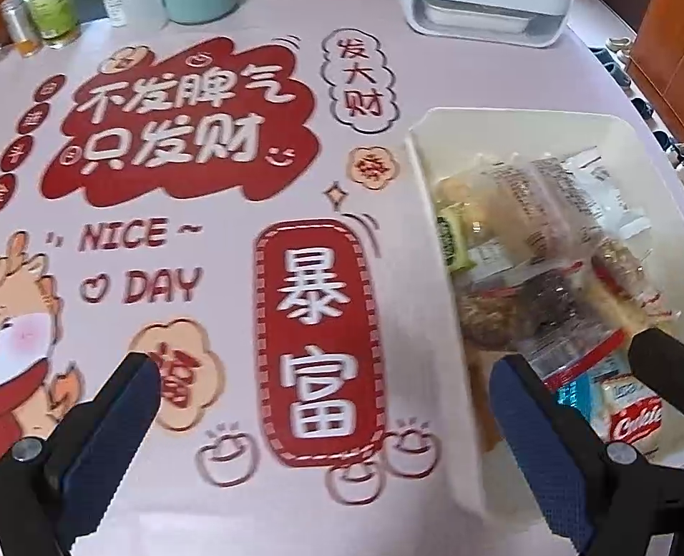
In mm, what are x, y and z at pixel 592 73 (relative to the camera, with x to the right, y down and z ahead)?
(379, -293, 526)

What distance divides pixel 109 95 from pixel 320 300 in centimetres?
39.5

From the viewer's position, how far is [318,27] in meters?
0.546

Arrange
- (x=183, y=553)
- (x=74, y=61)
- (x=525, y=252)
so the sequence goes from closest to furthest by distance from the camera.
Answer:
(x=183, y=553) → (x=525, y=252) → (x=74, y=61)

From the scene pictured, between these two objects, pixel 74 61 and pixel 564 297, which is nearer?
pixel 564 297

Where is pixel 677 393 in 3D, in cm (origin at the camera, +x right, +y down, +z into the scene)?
(10.5, 3.8, 10.5)

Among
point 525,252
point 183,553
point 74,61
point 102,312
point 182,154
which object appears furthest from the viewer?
point 74,61

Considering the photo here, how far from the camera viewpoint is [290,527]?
26.8cm

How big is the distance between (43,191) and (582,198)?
0.534 metres

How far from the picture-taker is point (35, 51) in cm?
53.5

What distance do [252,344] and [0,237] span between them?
312 millimetres

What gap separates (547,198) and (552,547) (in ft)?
0.888

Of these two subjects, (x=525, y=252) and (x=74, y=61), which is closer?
(x=525, y=252)

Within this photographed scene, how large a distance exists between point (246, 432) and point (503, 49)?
22.80 inches

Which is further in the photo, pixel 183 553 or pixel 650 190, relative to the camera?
pixel 650 190

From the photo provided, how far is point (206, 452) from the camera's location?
0.953 feet

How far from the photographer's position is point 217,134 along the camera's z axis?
437mm

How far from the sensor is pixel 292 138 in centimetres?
43.6

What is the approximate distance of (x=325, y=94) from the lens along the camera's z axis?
0.471m

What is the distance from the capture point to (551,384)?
26.6 centimetres

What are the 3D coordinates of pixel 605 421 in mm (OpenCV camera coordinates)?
(195, 109, 272)

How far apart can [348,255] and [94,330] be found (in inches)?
8.93

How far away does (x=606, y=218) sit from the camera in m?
0.331
